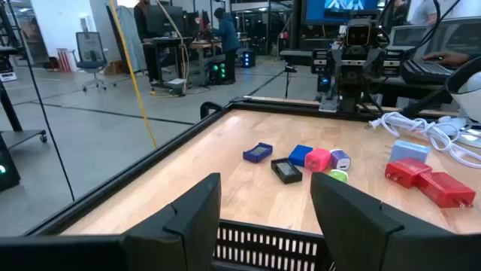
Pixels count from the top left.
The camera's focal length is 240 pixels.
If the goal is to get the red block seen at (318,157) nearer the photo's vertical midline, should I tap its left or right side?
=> Right.
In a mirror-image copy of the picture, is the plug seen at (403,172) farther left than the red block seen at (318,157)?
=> Yes.
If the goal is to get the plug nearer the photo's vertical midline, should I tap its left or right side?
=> Right.
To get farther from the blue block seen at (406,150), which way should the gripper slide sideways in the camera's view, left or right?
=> Left.
